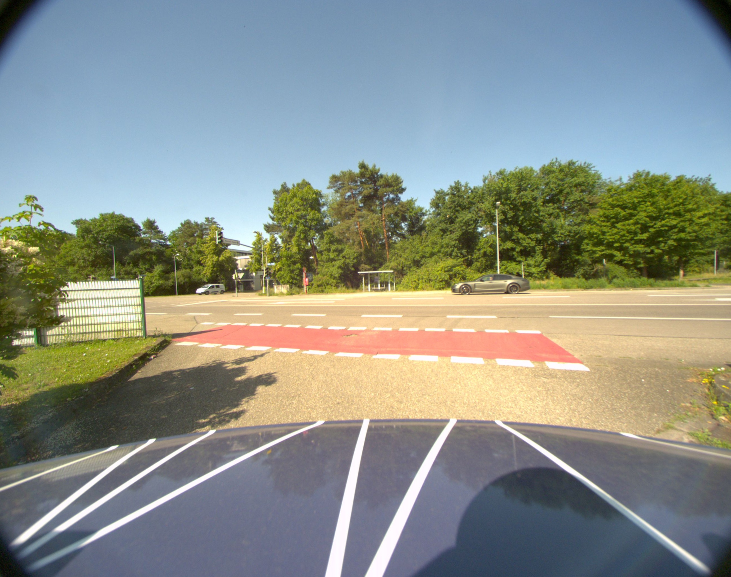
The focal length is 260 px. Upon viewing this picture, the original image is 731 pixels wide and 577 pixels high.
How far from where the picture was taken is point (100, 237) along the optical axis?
148 ft

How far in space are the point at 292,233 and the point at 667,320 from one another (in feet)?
128

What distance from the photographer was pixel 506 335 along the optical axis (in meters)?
6.37

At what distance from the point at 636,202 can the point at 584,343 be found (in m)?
24.0

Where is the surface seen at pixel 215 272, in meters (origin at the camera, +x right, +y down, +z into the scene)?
(-29.81, -3.68, 50.48)

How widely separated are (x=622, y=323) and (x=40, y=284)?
1163cm

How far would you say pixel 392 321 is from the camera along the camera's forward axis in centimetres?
874

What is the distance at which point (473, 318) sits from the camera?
8555mm

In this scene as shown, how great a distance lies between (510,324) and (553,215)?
111ft

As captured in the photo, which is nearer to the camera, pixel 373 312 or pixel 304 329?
pixel 304 329

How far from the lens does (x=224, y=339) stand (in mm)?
7263

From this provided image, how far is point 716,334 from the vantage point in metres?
5.67

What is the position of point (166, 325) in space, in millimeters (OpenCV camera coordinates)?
(-7656, 1310, 9810)

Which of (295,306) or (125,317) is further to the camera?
(295,306)

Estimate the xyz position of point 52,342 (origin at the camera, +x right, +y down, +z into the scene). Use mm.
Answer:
(-3101, 507, 2534)

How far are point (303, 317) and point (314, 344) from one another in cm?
423

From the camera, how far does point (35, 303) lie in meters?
2.64

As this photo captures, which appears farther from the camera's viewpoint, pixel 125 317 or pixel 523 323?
pixel 523 323

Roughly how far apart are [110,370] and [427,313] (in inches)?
348

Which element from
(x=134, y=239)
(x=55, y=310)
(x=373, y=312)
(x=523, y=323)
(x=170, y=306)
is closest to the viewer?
(x=55, y=310)

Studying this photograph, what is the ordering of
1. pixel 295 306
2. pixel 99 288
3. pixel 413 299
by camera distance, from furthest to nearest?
pixel 413 299 → pixel 295 306 → pixel 99 288

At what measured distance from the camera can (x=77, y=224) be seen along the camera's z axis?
5387 cm

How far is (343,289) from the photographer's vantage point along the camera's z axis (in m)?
31.7
